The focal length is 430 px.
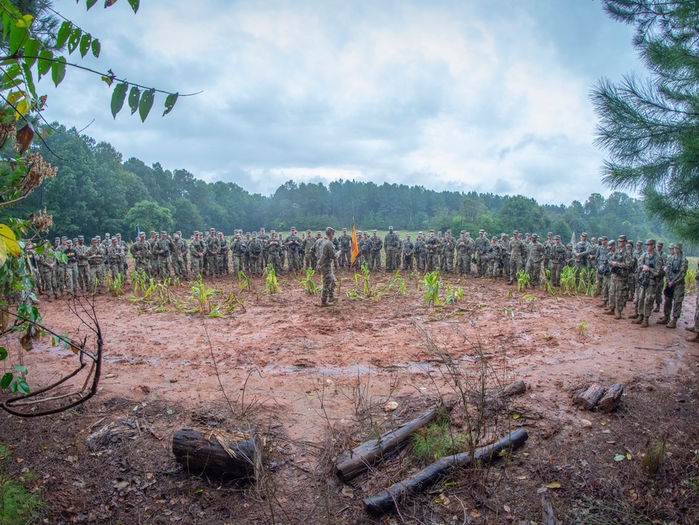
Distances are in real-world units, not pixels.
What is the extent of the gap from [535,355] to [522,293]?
5821mm

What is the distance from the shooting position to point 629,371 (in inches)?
261

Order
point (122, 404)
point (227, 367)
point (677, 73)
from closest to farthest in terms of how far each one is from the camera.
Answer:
point (677, 73) < point (122, 404) < point (227, 367)

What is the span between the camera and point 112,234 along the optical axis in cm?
3000

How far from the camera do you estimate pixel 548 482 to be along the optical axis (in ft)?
13.4

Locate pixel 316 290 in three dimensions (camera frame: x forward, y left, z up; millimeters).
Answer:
(12745, 978, -808)

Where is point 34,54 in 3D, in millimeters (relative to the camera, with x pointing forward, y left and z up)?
(1681, 1230, 810)

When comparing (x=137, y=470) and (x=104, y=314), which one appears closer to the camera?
(x=137, y=470)

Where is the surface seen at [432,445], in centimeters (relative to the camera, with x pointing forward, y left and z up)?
(452, -87, -190)

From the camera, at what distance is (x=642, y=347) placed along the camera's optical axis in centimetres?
795

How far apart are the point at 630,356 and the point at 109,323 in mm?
10528

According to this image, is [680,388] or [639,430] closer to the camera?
[639,430]

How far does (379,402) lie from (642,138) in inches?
166

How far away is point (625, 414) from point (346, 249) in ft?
46.4

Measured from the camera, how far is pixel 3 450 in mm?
4405

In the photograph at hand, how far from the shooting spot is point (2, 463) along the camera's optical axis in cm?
425

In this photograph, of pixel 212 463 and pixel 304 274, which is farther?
pixel 304 274

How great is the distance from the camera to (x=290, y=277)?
53.4 ft

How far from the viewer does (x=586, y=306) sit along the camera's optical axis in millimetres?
11359

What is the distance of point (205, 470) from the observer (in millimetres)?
4325

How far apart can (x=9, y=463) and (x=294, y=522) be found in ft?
9.74

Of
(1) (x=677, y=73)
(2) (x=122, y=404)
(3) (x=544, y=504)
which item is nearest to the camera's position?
(3) (x=544, y=504)

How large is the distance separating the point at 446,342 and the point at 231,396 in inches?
155
